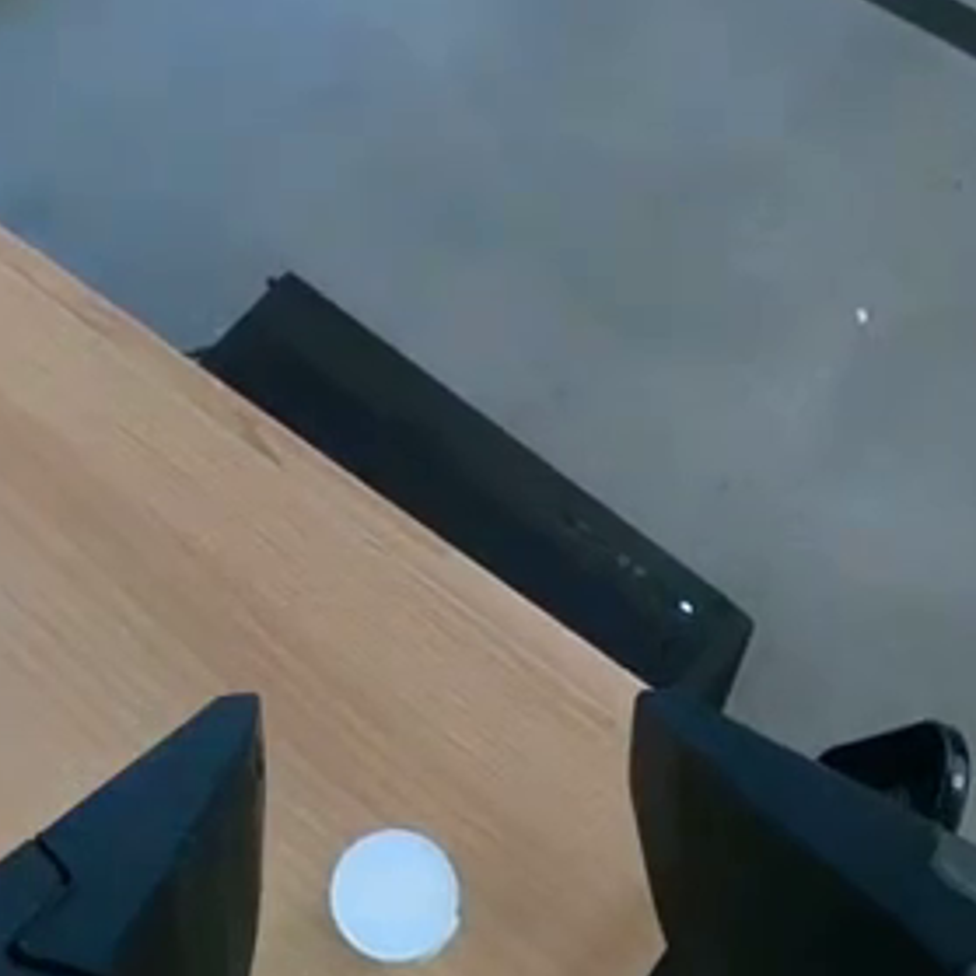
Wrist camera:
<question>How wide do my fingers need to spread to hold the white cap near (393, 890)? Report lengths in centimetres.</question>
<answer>It's about 2.6 centimetres across.</answer>
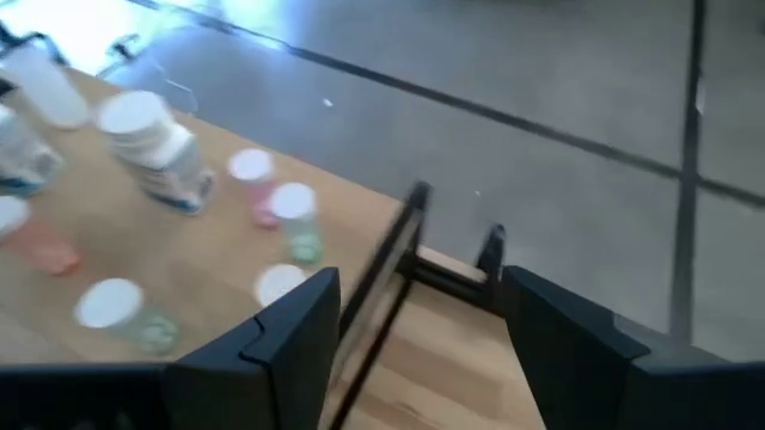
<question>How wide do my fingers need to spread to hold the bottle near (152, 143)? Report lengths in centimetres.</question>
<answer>It's about 4.8 centimetres across.</answer>
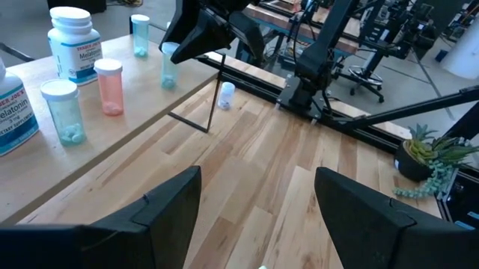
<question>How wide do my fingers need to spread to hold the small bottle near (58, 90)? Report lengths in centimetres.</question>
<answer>It's about 2.4 centimetres across.</answer>
